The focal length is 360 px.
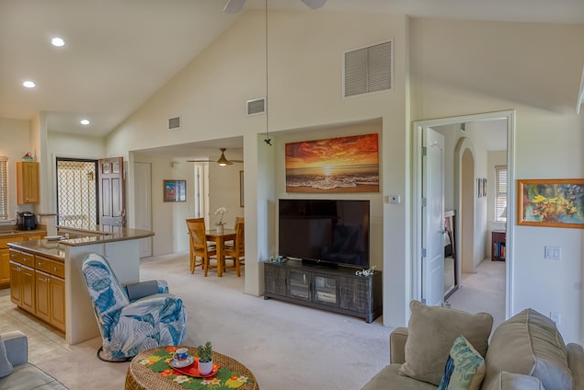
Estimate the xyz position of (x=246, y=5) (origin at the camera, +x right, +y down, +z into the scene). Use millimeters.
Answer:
(-628, -2632, 5036)

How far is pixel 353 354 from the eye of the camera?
3.46 metres

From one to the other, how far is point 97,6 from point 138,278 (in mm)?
3351

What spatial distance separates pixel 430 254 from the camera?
170 inches

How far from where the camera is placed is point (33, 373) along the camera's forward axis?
2.25 m

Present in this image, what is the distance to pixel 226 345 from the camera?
3679 millimetres

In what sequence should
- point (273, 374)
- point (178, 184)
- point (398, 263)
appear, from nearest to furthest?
1. point (273, 374)
2. point (398, 263)
3. point (178, 184)

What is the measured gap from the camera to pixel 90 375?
3.07 m

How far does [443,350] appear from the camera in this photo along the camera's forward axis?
2.02m

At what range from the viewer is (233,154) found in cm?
793

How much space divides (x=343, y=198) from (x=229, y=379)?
10.1ft

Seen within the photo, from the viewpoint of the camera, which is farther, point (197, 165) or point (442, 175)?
point (197, 165)

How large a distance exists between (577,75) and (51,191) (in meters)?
8.11

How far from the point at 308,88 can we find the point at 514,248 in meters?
2.95

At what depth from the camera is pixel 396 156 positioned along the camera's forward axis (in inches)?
159

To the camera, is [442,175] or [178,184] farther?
[178,184]

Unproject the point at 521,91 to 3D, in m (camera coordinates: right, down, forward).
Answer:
(2.18, -0.98, 3.42)

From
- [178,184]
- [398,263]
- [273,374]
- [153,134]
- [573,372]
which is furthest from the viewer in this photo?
[178,184]

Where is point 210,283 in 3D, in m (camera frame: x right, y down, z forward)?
(-1.38, 1.49, 6.07)

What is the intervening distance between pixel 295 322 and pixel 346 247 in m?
1.09

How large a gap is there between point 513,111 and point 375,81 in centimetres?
145

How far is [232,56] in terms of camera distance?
5488 mm

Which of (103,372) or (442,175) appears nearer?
(103,372)
